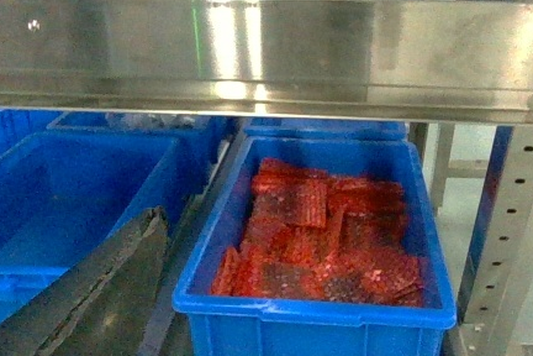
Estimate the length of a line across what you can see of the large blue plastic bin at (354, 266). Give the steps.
Actual size ≈ 34.7 cm
Endpoints: (188, 261), (446, 270)
Size in the image = √((446 − 188)² + (270 − 261)²) = 258 px
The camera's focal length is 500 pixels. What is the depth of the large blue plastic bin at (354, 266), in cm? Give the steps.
Depth = focal length × actual size / size in the image = 500 × 34.7 / 258 = 67.2 cm
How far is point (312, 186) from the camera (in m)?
0.966
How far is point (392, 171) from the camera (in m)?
1.035
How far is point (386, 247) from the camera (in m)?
0.807
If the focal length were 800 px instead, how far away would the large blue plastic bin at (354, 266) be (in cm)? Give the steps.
Depth = focal length × actual size / size in the image = 800 × 34.7 / 258 = 107.6 cm
